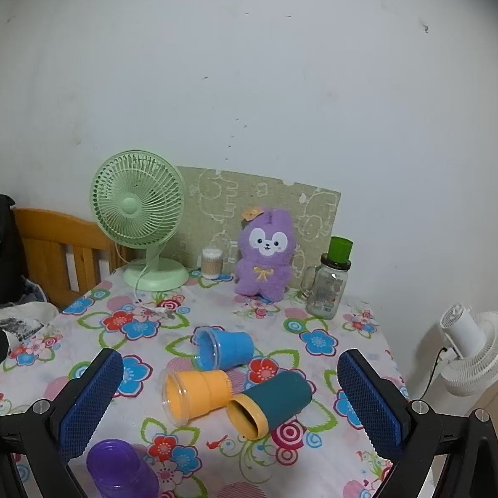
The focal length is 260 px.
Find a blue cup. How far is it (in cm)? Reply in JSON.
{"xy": [221, 349], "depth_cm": 36.3}
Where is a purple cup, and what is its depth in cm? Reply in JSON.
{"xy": [127, 483], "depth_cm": 15.2}
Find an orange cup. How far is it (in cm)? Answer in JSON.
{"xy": [190, 394], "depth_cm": 27.9}
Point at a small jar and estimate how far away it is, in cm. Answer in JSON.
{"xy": [211, 256], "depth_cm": 67.9}
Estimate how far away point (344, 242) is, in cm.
51.6
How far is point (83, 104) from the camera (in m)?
0.59
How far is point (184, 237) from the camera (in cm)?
72.0
